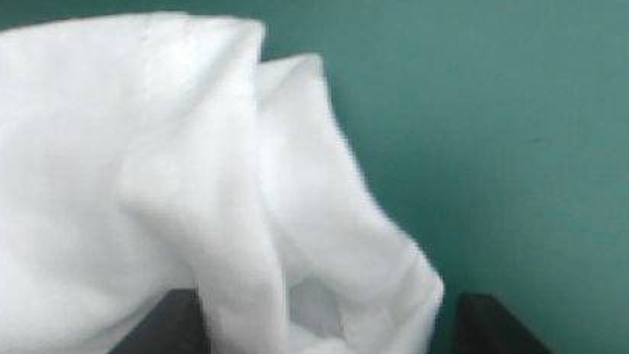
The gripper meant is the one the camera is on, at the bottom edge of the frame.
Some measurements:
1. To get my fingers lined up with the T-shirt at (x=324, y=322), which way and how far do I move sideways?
Something like 0.1cm left.
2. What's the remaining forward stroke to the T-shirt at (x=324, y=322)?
0.8cm from the fingertips.
